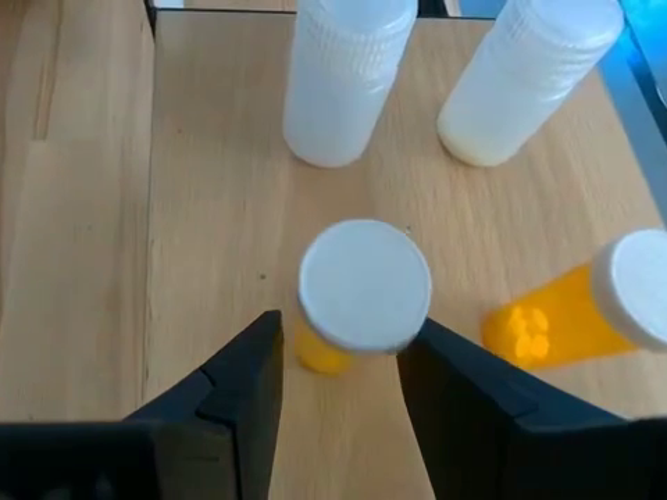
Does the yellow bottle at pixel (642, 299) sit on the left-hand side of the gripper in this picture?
no

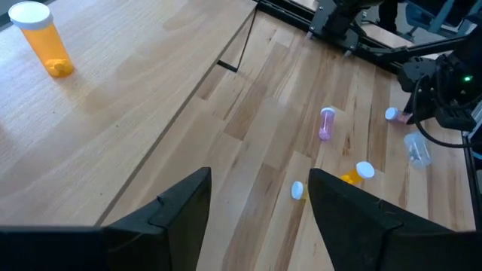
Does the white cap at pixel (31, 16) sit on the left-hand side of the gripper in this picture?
yes

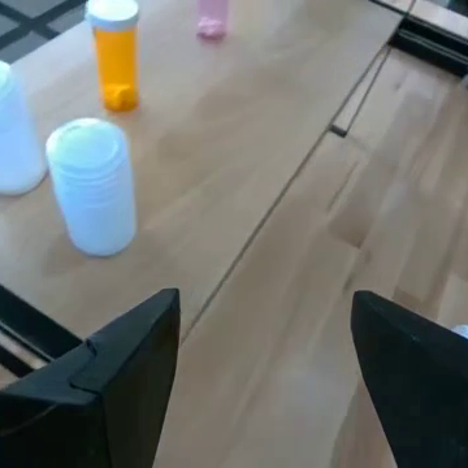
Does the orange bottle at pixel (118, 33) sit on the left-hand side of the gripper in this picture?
yes

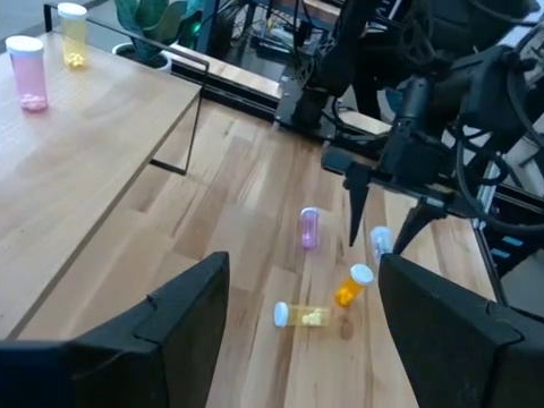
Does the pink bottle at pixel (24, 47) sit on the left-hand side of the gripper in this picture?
yes

